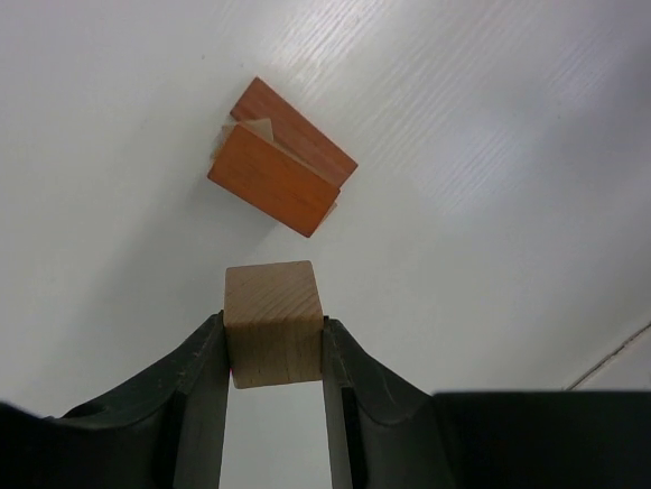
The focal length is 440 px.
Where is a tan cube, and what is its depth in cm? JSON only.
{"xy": [273, 308], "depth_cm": 13.5}
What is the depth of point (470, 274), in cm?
34.9
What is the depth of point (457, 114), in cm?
30.5
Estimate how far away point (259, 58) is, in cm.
28.6
